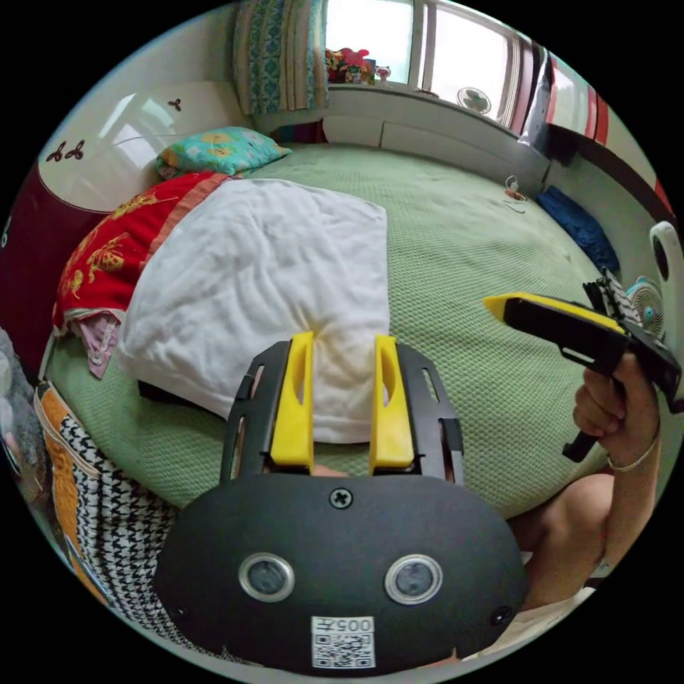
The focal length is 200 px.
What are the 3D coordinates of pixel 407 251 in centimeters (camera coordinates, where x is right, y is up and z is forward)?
(12.3, 19.5, 36.5)

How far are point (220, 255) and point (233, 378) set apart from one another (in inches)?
6.37

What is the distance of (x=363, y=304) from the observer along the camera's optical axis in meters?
0.258

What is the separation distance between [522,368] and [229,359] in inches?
16.96

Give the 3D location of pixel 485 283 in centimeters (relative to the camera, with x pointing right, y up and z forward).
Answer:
(29.0, 13.5, 34.4)

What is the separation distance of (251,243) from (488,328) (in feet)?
1.290

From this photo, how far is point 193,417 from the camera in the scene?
21.7 centimetres

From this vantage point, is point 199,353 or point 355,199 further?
point 355,199

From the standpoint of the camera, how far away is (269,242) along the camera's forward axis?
0.247m

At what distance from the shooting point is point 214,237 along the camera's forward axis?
21.8 cm

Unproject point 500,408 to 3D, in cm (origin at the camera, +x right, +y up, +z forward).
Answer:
(22.6, -8.8, 23.3)

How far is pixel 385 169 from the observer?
706 mm

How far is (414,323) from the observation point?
0.287 m

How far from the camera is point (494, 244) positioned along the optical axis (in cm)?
42.2

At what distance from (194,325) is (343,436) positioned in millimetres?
214

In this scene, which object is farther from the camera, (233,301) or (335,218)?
(335,218)

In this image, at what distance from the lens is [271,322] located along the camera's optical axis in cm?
21.9

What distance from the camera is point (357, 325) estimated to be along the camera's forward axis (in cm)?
23.9

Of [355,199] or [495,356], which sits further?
[355,199]

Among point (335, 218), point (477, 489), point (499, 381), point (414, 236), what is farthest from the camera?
point (414, 236)

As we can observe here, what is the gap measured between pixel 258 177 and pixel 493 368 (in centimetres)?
102.3

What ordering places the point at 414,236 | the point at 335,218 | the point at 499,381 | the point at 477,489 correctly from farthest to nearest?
1. the point at 414,236
2. the point at 335,218
3. the point at 499,381
4. the point at 477,489

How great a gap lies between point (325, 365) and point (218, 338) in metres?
0.127
